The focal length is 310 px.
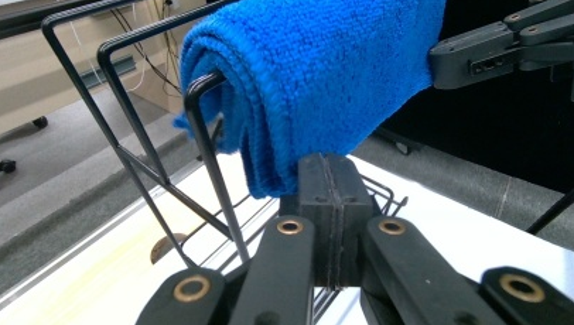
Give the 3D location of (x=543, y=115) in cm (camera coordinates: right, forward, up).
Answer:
(78.8, 92.2, 14.5)

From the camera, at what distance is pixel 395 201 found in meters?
0.38

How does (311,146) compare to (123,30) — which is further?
(123,30)

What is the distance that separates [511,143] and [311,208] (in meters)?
1.24

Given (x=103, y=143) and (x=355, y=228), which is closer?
(x=355, y=228)

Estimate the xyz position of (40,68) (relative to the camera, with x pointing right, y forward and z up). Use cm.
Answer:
(-82.7, 103.1, 31.5)

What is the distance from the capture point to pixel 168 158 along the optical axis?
1389 mm

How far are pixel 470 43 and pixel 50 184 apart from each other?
1.59m

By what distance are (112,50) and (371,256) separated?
108mm

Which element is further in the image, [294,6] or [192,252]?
[192,252]

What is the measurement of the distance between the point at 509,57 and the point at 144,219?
40.8 centimetres

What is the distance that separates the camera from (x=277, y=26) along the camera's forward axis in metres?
0.10

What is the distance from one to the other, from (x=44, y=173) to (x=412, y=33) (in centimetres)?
164.9

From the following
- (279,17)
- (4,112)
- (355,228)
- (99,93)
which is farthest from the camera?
(99,93)

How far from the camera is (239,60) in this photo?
96mm

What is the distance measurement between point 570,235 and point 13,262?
1884 millimetres

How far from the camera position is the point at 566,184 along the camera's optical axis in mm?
1010

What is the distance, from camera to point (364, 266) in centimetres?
7.3

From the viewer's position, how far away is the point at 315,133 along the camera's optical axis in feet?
0.39

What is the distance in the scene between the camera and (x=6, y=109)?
3.329 feet

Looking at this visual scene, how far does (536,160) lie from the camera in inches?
40.29

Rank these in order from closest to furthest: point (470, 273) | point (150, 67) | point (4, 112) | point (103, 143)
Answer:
point (470, 273) → point (4, 112) → point (150, 67) → point (103, 143)

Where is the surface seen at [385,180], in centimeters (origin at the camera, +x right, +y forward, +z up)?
(13.2, 40.9, -2.4)
